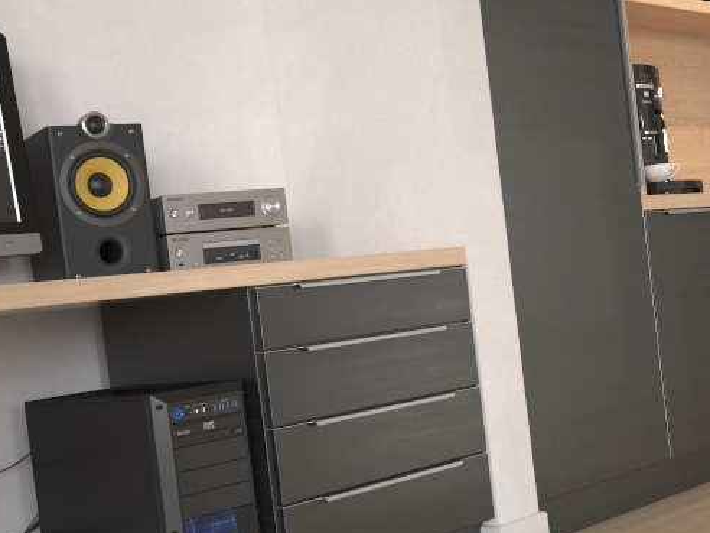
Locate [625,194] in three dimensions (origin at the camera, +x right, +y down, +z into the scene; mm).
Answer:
(732, -196, 3423)

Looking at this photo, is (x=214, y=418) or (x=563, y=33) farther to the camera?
(x=563, y=33)

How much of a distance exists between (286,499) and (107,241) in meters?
0.66

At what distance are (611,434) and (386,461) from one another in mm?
818

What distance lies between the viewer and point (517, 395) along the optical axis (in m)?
3.03

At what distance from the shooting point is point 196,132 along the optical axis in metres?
3.22

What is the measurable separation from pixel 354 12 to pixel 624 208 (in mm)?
893

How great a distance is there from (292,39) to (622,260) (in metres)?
1.04

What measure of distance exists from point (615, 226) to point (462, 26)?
2.38ft

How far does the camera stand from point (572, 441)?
316cm

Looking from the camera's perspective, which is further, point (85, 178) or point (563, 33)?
point (563, 33)

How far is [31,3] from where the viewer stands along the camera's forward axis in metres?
2.95

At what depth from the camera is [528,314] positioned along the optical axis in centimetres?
309

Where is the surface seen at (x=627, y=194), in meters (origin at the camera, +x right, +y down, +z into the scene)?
(0.74, -0.20, 3.43)

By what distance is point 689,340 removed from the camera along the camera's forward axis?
141 inches

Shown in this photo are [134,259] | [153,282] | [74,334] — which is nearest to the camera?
[153,282]

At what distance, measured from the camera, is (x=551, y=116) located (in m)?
3.23

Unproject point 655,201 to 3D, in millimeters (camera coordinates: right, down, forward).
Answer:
(840, -183, 3524)

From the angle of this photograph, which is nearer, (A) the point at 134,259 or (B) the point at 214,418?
(B) the point at 214,418

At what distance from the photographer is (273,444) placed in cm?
253

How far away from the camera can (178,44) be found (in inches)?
126

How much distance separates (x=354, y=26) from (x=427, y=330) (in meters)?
0.82

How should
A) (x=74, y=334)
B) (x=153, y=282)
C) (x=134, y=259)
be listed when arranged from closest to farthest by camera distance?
1. (x=153, y=282)
2. (x=134, y=259)
3. (x=74, y=334)
